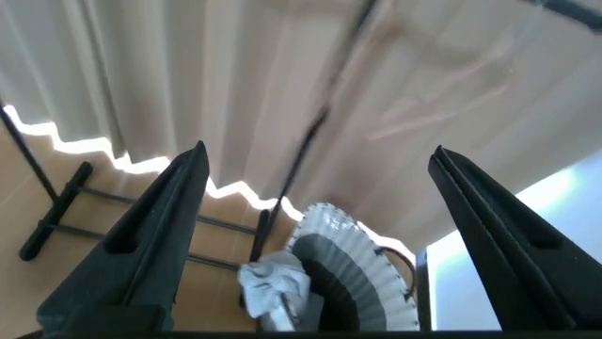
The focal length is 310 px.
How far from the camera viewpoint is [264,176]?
126.0 centimetres

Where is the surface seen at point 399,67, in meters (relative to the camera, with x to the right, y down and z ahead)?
(0.265, -0.270, 0.809)

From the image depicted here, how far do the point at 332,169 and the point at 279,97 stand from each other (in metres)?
0.369

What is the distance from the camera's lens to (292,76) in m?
0.867

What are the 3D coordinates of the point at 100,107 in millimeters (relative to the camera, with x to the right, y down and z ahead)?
(-686, -211, 1040)

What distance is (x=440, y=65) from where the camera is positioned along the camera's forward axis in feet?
2.594

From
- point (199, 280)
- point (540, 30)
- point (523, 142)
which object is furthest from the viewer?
point (199, 280)

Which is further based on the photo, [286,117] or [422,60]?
[286,117]

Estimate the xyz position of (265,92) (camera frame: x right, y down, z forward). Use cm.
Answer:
(-10.2, -23.1, 92.8)

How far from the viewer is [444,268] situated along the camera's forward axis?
46.61 inches

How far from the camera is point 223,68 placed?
0.872 meters

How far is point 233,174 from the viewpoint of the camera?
126.7 cm

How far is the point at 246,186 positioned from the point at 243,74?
22.96 inches

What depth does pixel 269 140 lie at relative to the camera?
108.8cm

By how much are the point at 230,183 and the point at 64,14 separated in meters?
0.774

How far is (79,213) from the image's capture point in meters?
1.086

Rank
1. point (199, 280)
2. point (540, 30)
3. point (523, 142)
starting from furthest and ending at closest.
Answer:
point (199, 280) → point (523, 142) → point (540, 30)

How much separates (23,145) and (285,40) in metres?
0.737

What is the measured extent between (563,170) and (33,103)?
1.737 meters

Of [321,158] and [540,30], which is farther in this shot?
[321,158]

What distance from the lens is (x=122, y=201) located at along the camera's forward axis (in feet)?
3.761

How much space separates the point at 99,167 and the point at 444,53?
1.268 metres
